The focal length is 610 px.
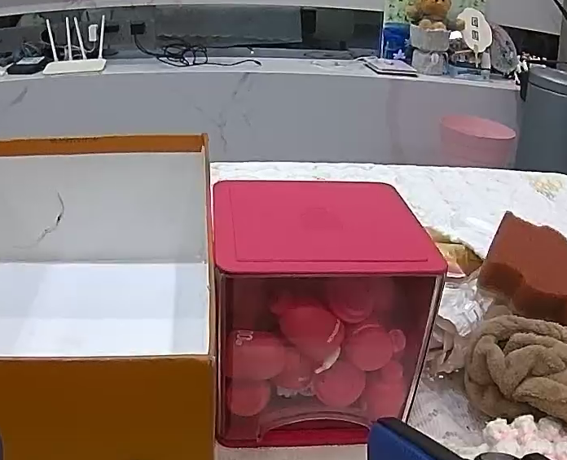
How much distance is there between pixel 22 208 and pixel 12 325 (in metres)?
0.108

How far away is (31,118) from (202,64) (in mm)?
547

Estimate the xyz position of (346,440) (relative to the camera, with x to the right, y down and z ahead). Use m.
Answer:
(0.038, 0.118, 0.331)

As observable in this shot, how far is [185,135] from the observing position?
45.9cm

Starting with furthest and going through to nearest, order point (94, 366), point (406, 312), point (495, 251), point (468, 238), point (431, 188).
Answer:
point (431, 188) → point (468, 238) → point (495, 251) → point (406, 312) → point (94, 366)

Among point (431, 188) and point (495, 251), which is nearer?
point (495, 251)

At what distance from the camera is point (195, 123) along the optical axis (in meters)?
1.807

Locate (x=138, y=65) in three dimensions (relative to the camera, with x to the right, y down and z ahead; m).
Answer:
(-0.428, -0.510, 1.783)

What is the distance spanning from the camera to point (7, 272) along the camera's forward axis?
46.6 centimetres

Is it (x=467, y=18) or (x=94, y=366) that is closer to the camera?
(x=94, y=366)

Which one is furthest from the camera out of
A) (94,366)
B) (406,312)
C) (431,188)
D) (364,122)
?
(364,122)

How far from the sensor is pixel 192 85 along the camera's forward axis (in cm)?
175.1

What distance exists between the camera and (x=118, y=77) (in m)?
1.710

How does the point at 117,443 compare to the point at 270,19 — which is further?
the point at 270,19

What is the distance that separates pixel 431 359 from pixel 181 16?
178.8 cm

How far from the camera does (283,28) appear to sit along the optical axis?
199.8cm

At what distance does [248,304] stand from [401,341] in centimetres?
8.5

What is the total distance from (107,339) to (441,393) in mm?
227

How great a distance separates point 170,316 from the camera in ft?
1.401

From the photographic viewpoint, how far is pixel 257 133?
6.064ft

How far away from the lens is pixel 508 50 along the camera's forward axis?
2011mm

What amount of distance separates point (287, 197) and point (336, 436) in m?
0.141

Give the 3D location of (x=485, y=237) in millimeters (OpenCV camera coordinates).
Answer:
(207, 5, 598)
